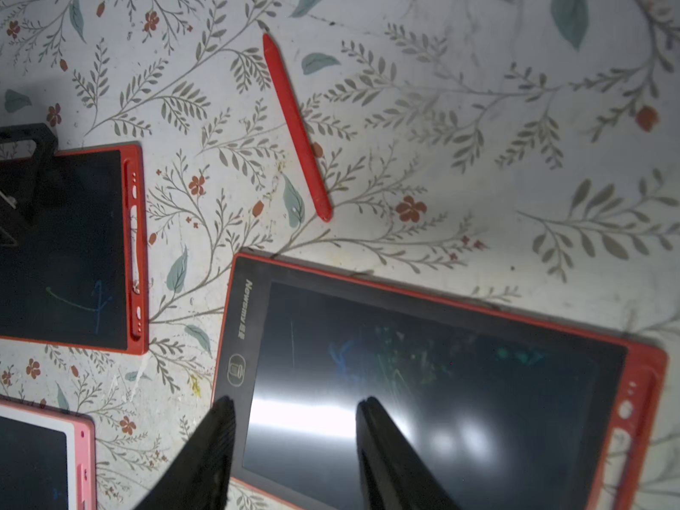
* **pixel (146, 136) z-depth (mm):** 188
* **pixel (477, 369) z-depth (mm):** 166
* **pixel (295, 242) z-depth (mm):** 178
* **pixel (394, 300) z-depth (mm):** 169
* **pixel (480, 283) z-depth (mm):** 166
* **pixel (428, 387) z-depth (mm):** 169
